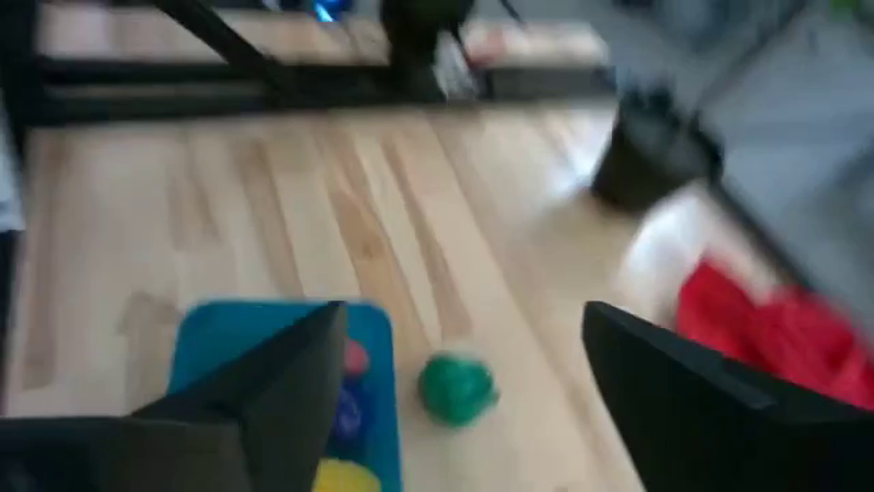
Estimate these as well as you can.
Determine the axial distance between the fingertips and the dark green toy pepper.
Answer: 15.3 cm or so.
